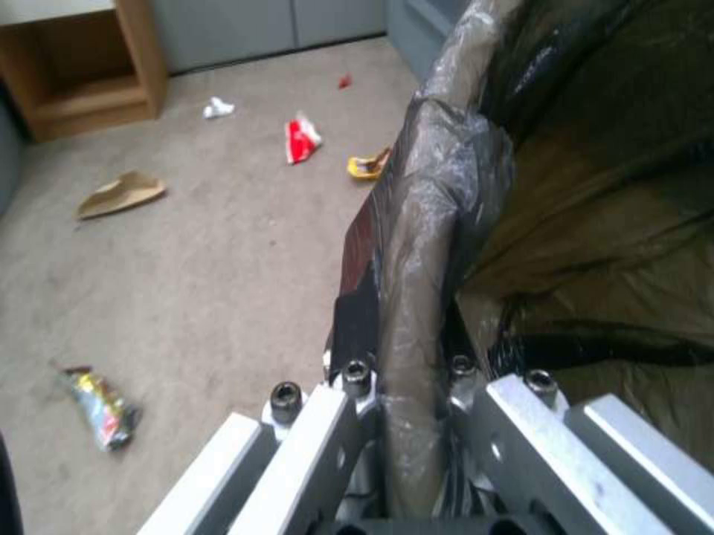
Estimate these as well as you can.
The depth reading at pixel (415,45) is 1.276 m.
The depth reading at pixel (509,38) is 0.131 m.
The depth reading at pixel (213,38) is 1.421 m.
